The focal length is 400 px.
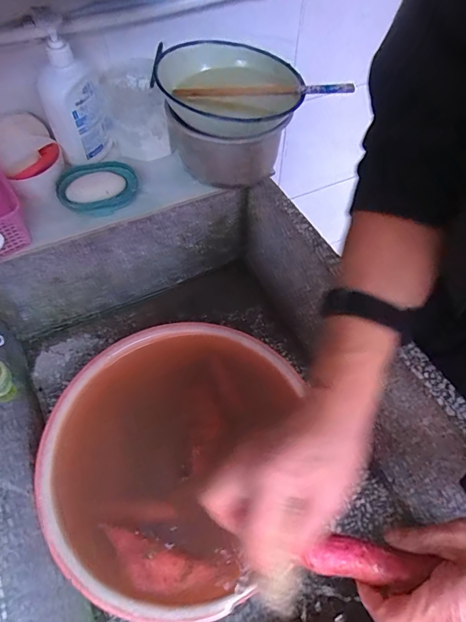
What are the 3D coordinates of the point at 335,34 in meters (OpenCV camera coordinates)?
(0.183, -0.493, 0.720)

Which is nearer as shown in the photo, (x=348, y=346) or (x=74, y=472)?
(x=348, y=346)

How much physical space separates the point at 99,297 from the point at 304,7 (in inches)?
23.07

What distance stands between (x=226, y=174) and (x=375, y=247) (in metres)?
0.309

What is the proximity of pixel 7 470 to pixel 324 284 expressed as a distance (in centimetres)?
43.6

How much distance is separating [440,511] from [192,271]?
0.527m

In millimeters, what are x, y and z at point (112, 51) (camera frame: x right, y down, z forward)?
(-169, -361, 558)

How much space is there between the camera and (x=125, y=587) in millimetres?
418

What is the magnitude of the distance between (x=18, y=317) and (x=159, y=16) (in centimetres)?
49.5

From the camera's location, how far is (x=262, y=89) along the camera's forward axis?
1.762 ft

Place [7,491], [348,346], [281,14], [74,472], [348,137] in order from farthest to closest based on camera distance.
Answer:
[348,137], [281,14], [74,472], [7,491], [348,346]

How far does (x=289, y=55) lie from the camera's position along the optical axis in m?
0.705

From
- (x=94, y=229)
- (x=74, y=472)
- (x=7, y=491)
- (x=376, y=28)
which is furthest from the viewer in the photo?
(x=376, y=28)

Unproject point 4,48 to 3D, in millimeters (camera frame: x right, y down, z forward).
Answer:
(-284, -326, 495)

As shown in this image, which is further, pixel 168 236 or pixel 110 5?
pixel 168 236

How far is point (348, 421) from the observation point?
29.7cm

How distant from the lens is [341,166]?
0.999 m

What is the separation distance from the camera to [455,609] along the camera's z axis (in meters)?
0.255

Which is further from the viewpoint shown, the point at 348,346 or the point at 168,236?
the point at 168,236

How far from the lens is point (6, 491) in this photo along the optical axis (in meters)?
0.407

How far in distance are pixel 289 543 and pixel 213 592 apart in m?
0.186

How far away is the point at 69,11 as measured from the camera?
505 millimetres

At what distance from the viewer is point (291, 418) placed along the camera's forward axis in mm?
310
